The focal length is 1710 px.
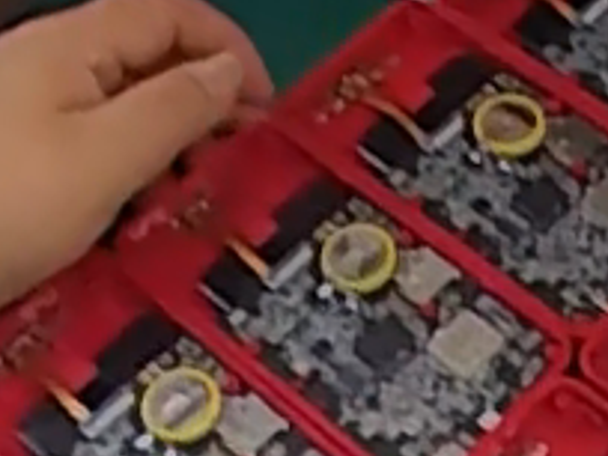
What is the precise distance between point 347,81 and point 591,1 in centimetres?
7.7

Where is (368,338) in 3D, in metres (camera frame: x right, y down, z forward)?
(0.017, 0.029, 0.459)

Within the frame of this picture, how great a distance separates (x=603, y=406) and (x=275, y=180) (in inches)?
4.65

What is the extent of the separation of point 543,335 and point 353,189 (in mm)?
74

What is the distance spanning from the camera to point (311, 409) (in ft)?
1.466

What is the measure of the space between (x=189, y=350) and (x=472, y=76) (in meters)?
0.116

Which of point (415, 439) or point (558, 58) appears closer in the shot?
point (415, 439)

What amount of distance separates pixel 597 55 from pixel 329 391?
0.425 feet

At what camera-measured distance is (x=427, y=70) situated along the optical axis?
0.503 m

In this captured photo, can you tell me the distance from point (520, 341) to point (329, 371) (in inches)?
2.00

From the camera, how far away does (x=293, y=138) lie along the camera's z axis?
49.8 cm

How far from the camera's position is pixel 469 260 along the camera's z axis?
0.463 metres

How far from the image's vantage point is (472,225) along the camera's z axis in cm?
47.2

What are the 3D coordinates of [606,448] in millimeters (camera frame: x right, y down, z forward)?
(75, 55, 424)

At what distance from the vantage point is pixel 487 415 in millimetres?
438

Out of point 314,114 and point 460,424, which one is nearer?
point 460,424

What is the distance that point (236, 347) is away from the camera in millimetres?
461

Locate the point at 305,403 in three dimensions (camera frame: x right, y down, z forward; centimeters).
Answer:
(0.1, 4.5, 44.8)

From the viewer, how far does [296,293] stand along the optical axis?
18.40 inches

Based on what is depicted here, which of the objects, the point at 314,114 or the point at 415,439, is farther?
the point at 314,114

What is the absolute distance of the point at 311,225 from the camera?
47.5 cm
